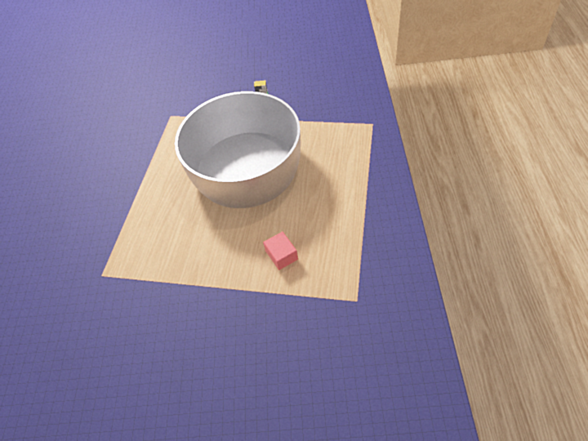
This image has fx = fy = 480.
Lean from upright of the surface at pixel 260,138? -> 90 deg.
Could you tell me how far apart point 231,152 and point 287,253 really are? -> 0.222m.
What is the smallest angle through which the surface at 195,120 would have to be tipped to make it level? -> 88 deg.
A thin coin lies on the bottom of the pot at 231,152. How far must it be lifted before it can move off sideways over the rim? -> 0.071m.
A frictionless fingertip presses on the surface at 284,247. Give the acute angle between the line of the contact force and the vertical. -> 0 deg.
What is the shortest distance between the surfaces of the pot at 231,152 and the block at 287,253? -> 0.063m.
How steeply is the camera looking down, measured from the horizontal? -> 54 deg.
